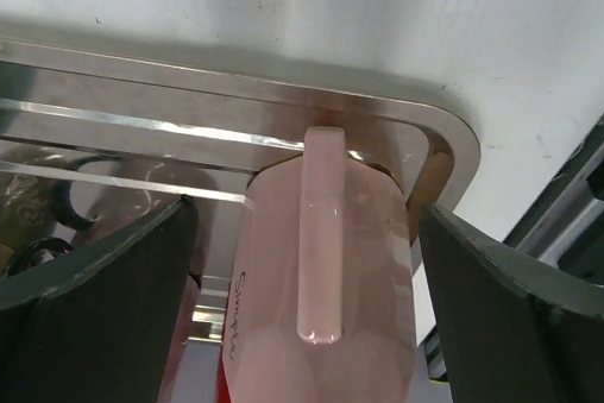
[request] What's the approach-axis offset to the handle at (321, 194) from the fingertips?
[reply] The handle at (321, 194) is 0.6 inches ahead.
